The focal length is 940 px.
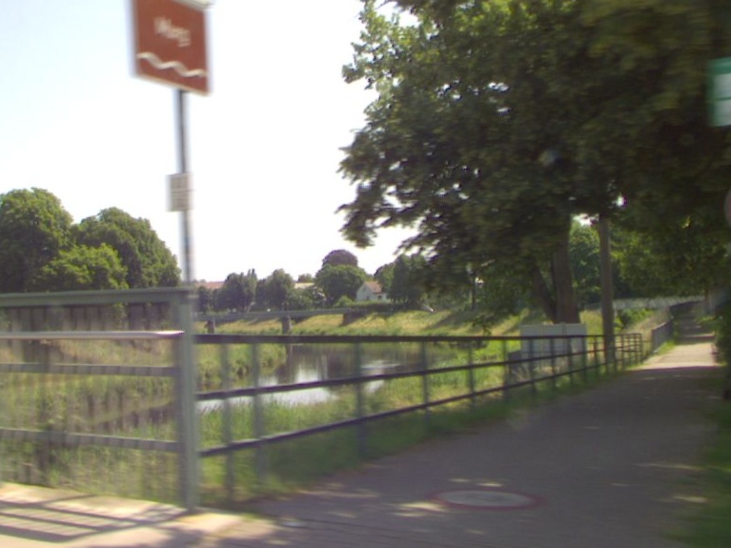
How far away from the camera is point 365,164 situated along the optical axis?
1566cm

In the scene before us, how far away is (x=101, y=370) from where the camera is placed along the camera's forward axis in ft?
18.3

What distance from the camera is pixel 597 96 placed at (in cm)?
1328

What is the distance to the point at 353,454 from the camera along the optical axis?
8.60 meters

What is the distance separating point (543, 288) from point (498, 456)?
29.3 metres

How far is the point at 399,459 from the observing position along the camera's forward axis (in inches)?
318

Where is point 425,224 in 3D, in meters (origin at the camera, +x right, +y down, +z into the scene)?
(0.91, -0.77, 15.67)

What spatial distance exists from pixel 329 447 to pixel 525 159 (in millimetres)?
6687

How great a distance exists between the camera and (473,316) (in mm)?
38089

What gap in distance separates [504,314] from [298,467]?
31.2 m

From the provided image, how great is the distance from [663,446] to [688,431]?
65.8 inches

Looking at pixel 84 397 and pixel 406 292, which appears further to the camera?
pixel 406 292

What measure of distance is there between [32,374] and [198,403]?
4.27 ft

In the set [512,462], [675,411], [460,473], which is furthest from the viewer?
[675,411]

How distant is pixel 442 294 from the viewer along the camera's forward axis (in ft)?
47.5

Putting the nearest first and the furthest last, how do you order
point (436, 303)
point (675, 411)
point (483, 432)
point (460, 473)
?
point (460, 473)
point (483, 432)
point (675, 411)
point (436, 303)

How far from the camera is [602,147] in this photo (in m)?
12.3

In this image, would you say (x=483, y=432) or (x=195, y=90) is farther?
(x=483, y=432)

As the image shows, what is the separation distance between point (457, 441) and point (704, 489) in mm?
2901

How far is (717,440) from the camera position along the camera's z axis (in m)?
9.72

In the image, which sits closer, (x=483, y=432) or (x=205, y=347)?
(x=205, y=347)

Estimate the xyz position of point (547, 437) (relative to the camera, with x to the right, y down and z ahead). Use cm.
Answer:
(178, 160, 991)

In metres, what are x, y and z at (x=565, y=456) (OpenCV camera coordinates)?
(1.66, 1.51, 8.37)
